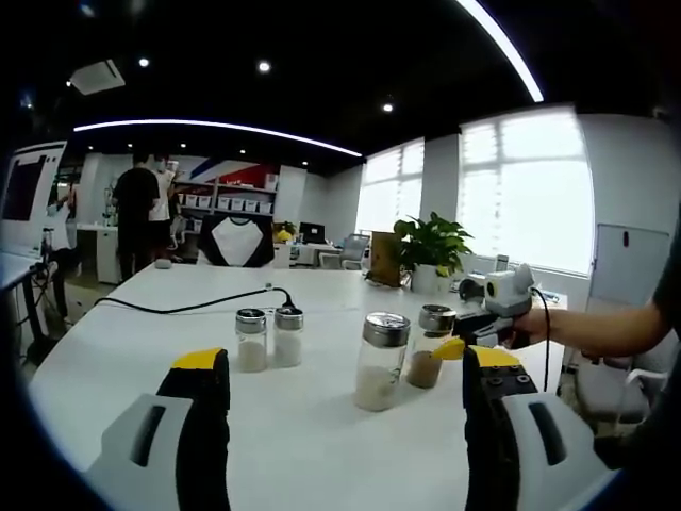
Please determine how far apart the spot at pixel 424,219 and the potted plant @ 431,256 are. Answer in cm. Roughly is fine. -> Approximately 216 centimetres.
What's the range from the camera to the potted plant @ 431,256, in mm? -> About 918 millimetres from the camera.
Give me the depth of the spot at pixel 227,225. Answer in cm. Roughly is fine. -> Around 116 centimetres.
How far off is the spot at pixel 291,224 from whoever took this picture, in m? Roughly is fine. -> Depth: 3.24 metres.
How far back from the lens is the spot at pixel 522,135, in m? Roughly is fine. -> About 1.66 metres from the camera.
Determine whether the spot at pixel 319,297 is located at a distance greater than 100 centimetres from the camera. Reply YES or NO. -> NO.
